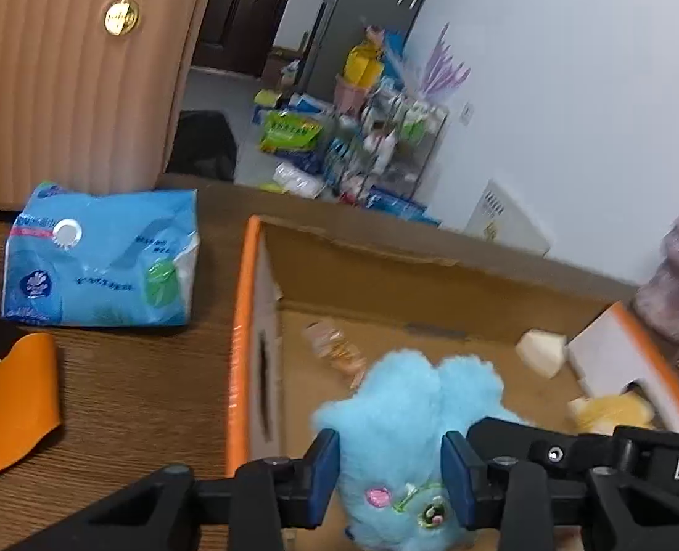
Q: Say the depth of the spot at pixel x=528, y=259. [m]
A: About 0.572 m
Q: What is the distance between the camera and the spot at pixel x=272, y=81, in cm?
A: About 401.4 cm
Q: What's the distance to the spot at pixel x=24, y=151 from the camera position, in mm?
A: About 292 mm
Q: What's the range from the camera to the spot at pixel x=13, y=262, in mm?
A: About 228 mm
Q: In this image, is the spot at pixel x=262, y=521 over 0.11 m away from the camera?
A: No
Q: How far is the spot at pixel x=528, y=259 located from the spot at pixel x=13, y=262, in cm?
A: About 56.4 cm
